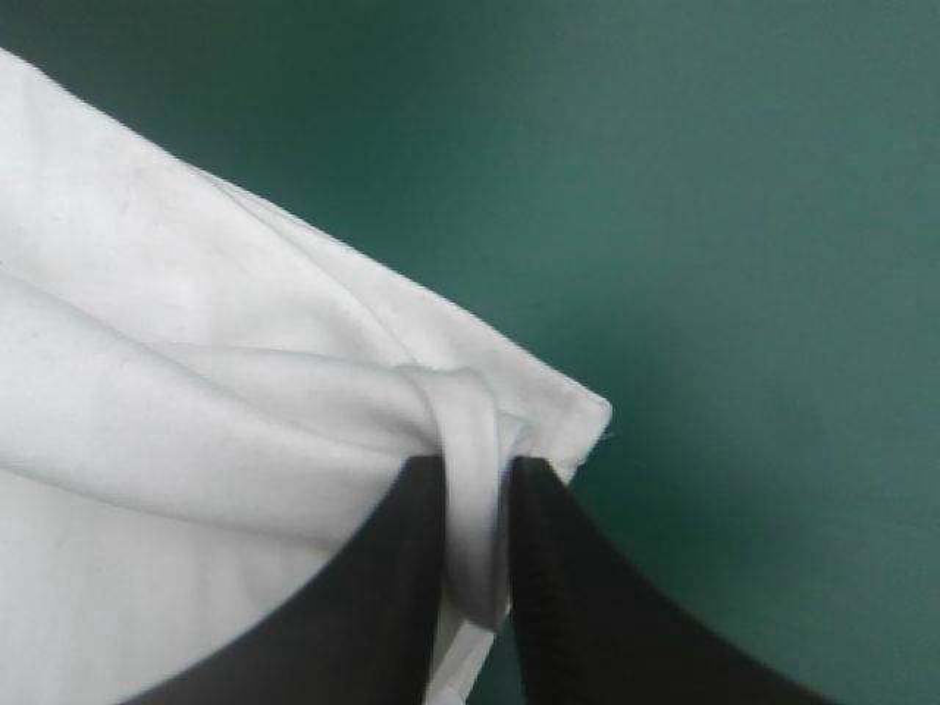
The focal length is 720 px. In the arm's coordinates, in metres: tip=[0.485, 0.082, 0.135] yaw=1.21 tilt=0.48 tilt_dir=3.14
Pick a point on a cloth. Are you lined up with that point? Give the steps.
Cloth: at (223, 381)
Going straight down, the gripper lands at: (476, 509)
Error right in the picture ≈ -0.060 m
Error up in the picture ≈ 0.020 m
Picture right, in the arm's axes = (cos(yaw), sin(yaw)) = (cos(1.21), sin(1.21)) = (0.353, 0.936)
Picture up, in the arm's axes = (-sin(yaw), cos(yaw)) = (-0.936, 0.353)
Move = error right × picture right + error up × picture up = -0.060 × (0.353, 0.936) + 0.020 × (-0.936, 0.353) = (-0.040, -0.049) m
New position = tip + move = (0.485, 0.082) + (-0.040, -0.049) = (0.445, 0.033) m
Length of the move = √((-0.040)² + (-0.049)²) = 0.063 m
Lined up (within 0.02 m)? 0.063 ≥ 0.02, so no
